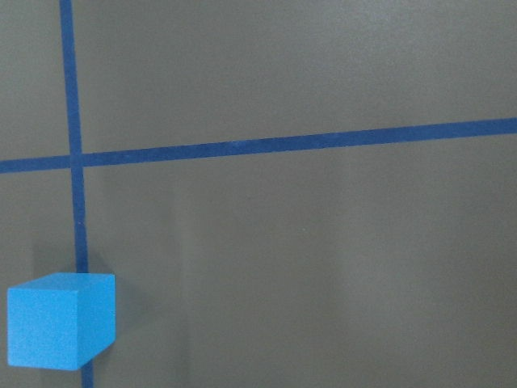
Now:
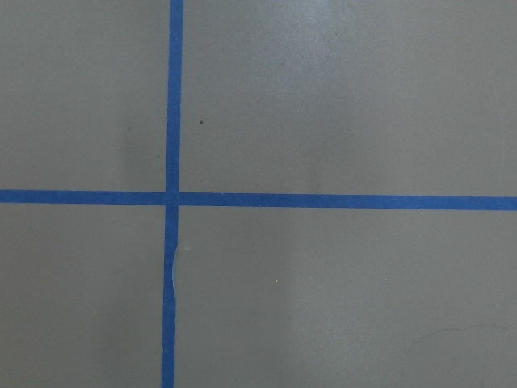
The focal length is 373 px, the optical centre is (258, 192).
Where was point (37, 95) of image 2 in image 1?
[479, 12]
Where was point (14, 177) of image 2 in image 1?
[457, 109]
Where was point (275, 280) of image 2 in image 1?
out of view
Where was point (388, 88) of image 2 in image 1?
out of view
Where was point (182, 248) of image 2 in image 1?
out of view
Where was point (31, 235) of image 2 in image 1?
[484, 174]
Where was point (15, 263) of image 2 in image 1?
[466, 208]
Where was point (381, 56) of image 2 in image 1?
out of view
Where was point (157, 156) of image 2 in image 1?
out of view
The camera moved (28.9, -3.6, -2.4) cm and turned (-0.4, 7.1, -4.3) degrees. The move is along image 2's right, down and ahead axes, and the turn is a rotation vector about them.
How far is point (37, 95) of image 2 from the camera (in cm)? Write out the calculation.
Same point in image 1: (479, 12)
Lens distortion: small
Corrected for the turn = (479, 12) rotated by (0.4, -7.1, 4.3) degrees = (433, 35)
Parallax in x = 433 − 37 = 396 px
Pixels from centre = 433 − 258 = 175 px
Depth = (focal length × move right − pixels from centre × move ahead) / parallax = (373 × 28.9 − 175 × (-2.4)) / 396 = (10779.7 − (-420)) / 396 = 11199.7 / 396 = 28.3 cm
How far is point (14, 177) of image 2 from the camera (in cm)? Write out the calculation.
Same point in image 1: (457, 109)
Lens distortion: small
Corrected for the turn = (457, 109) rotated by (0.4, -7.1, 4.3) degrees = (407, 124)
Parallax in x = 407 − 14 = 393 px
Pixels from centre = 407 − 258 = 149 px
Depth = (focal length × move right − pixels from centre × move ahead) / parallax = (373 × 28.9 − 149 × (-2.4)) / 393 = (10779.7 − (-357.6)) / 393 = 11137.3 / 393 = 28.3 cm
